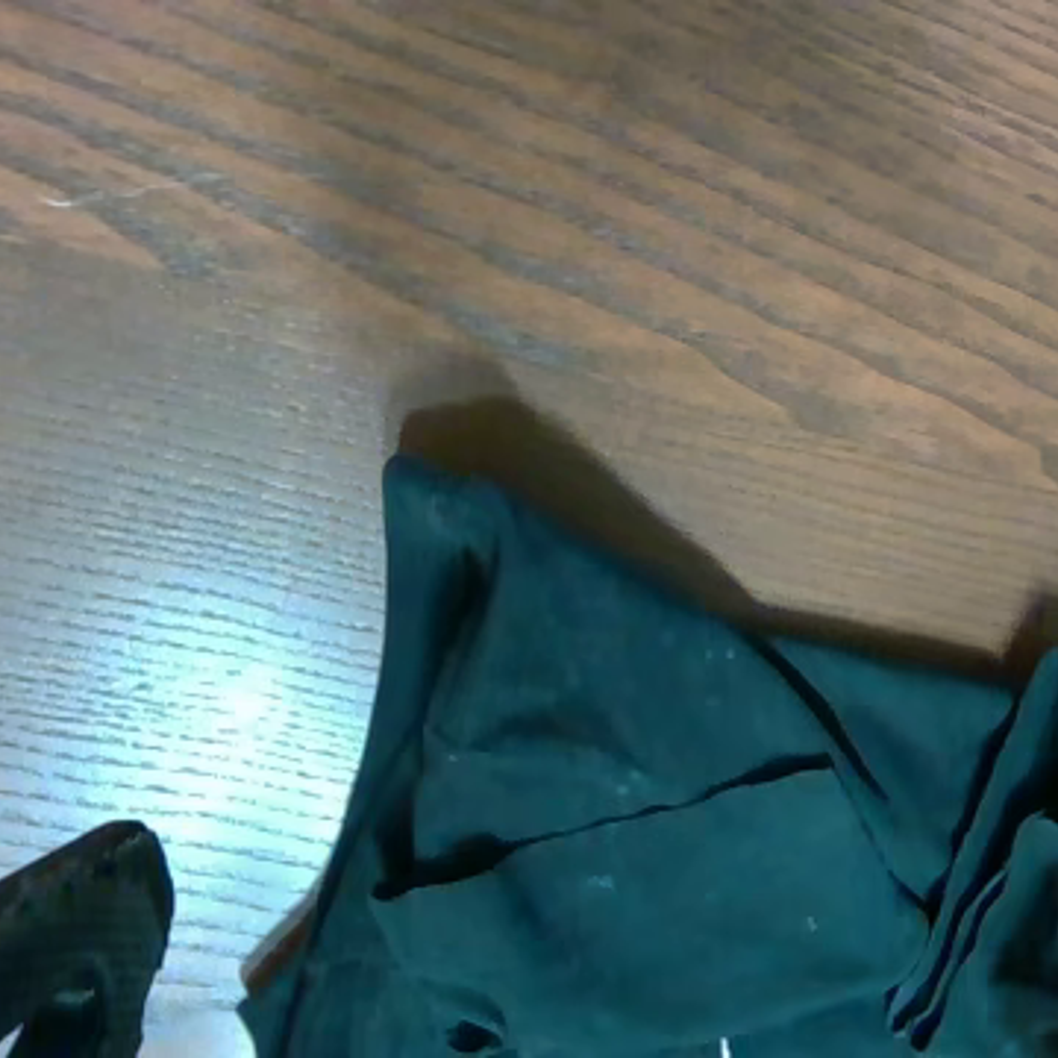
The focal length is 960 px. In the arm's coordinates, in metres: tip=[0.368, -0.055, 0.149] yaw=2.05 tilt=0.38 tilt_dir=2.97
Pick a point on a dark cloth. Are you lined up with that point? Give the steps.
Dark cloth: at (706, 839)
Going straight down, the gripper lands at: (475, 586)
Error right in the picture ≈ 0.059 m
Error up in the picture ≈ -0.070 m
Picture right, in the arm's axes = (cos(yaw), sin(yaw)) = (cos(2.05), sin(2.05)) = (-0.461, 0.887)
Picture up, in the arm's axes = (-sin(yaw), cos(yaw)) = (-0.887, -0.461)
Move = error right × picture right + error up × picture up = 0.059 × (-0.461, 0.887) + (-0.070) × (-0.887, -0.461) = (0.035, 0.085) m
New position = tip + move = (0.368, -0.055) + (0.035, 0.085) = (0.403, 0.030) m
Distance to move = √(0.035² + 0.085²) = 0.092 m
Lined up (within 0.02 m)? 0.092 ≥ 0.02, so no
